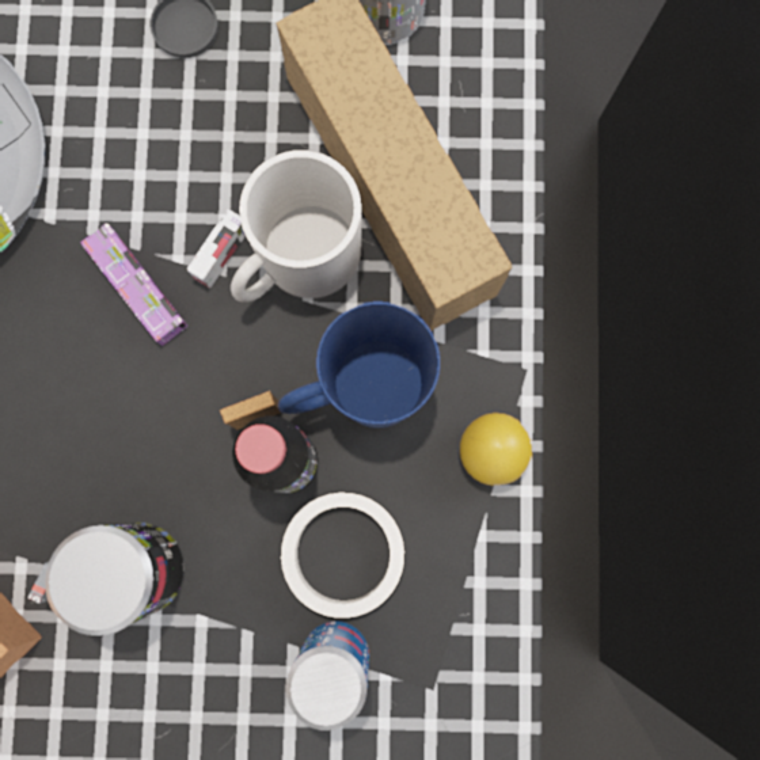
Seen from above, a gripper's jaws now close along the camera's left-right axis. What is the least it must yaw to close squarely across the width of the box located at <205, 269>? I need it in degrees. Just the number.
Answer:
32
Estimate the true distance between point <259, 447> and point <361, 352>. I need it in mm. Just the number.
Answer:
196
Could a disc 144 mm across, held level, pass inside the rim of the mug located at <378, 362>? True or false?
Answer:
False
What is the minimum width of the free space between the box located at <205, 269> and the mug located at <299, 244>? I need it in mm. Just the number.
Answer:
13
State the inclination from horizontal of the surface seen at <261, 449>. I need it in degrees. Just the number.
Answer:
0
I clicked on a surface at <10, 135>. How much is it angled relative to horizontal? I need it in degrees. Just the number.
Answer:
1
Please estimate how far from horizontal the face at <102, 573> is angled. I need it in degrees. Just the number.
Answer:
0
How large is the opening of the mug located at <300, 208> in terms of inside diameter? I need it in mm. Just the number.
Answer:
79
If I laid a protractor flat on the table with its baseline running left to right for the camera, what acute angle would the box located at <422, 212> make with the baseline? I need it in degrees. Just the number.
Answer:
61
